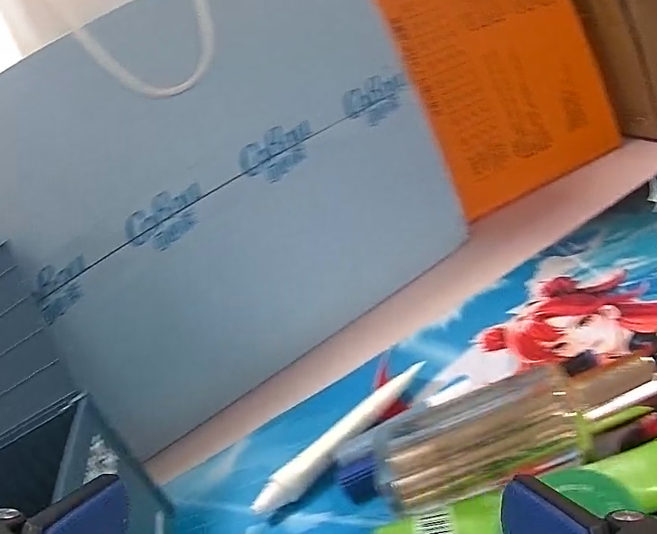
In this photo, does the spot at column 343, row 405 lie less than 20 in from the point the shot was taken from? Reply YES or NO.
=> YES
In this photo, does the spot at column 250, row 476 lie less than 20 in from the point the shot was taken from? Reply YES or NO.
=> YES
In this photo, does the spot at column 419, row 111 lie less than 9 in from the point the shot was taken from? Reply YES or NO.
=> NO
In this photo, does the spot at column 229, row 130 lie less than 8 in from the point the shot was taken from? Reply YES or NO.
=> NO
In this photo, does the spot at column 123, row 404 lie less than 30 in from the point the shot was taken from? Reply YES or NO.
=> YES
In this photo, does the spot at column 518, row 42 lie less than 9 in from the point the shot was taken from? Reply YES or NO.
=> NO
